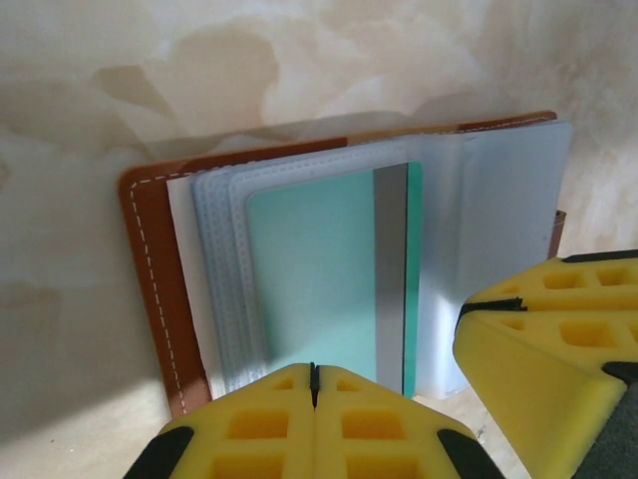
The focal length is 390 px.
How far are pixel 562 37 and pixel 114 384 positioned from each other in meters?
0.198

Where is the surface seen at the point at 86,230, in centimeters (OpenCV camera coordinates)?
(-4.7, -0.3, 8.1)

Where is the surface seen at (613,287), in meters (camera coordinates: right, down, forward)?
(0.078, 0.012, 0.100)

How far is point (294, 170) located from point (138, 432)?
77mm

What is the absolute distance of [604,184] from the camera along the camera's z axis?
212 millimetres

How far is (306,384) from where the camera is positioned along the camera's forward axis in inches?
3.11

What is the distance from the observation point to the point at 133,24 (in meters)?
0.076

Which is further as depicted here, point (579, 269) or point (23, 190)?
point (579, 269)

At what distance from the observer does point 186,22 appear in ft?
0.266

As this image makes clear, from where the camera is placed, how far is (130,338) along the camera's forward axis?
0.300ft

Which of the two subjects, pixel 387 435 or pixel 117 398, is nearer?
pixel 387 435

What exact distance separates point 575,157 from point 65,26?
20.7cm

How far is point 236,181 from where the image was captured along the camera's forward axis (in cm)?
8.3

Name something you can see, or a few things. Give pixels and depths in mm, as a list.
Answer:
- credit card [319, 279]: 102 mm

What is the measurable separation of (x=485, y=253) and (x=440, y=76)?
6.0 cm

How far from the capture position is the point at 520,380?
8.8 centimetres

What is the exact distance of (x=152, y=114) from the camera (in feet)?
0.268
